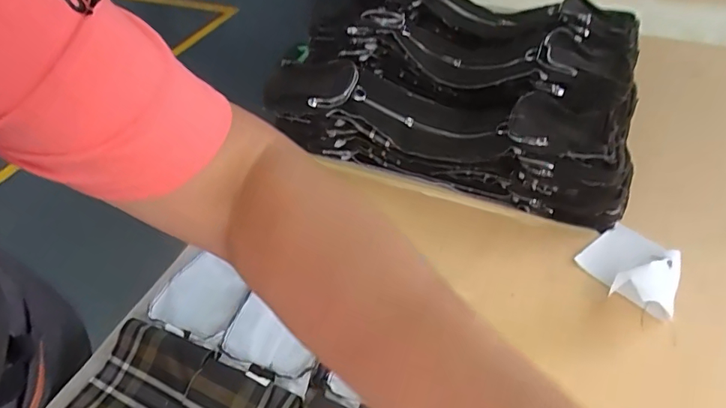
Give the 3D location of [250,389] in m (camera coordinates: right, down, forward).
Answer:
(-0.118, 0.194, 0.495)

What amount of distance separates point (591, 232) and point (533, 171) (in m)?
0.117

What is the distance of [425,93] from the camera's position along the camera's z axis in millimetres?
790

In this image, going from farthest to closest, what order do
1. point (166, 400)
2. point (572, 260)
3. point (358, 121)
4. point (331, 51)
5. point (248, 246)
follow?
point (331, 51)
point (358, 121)
point (572, 260)
point (166, 400)
point (248, 246)

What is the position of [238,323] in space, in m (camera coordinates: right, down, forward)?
(-0.142, 0.136, 0.538)

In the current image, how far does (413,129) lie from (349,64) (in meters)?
0.145

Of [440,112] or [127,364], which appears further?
[440,112]

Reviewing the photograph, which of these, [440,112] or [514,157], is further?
[440,112]

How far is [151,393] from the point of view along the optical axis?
496 millimetres

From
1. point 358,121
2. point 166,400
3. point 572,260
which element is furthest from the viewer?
point 358,121

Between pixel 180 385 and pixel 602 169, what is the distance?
1.843ft

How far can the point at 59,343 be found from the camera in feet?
1.689

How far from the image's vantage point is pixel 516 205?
694mm

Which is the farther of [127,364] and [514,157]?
[514,157]

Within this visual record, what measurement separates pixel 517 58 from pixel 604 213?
0.922 feet

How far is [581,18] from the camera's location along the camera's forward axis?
0.768 meters

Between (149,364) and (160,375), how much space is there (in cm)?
1.9

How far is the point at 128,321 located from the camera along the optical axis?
53.1cm

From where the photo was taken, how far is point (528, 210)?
2.263ft

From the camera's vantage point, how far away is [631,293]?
1.869 ft

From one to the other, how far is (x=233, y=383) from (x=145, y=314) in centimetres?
13.9

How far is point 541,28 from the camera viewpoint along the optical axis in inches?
31.59

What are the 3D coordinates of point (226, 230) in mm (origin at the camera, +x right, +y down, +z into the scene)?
(-74, 14, 258)
